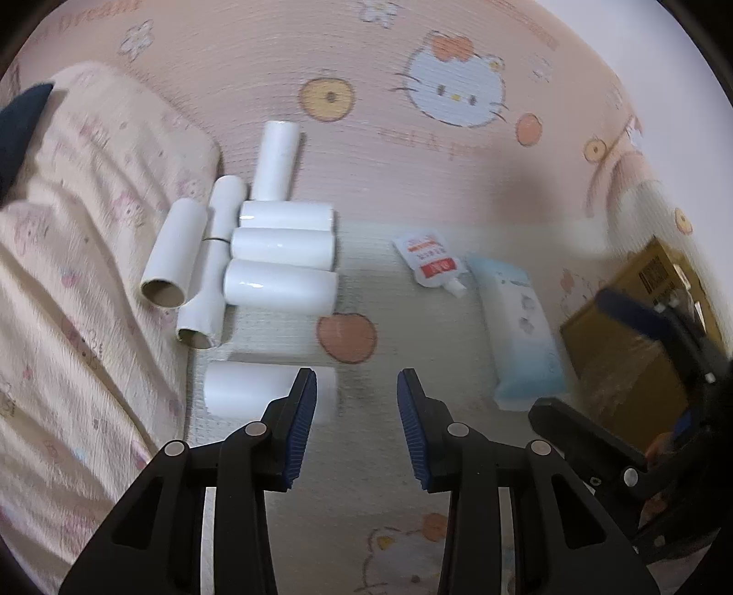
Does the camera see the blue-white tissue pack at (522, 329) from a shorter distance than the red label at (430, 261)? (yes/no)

yes

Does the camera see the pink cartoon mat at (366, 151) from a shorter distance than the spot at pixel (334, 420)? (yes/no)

no

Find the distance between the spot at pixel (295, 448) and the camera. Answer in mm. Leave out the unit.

78

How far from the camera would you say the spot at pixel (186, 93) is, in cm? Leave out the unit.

22

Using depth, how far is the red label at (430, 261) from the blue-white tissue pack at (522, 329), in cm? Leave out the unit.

13

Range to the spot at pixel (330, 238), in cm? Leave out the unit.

26

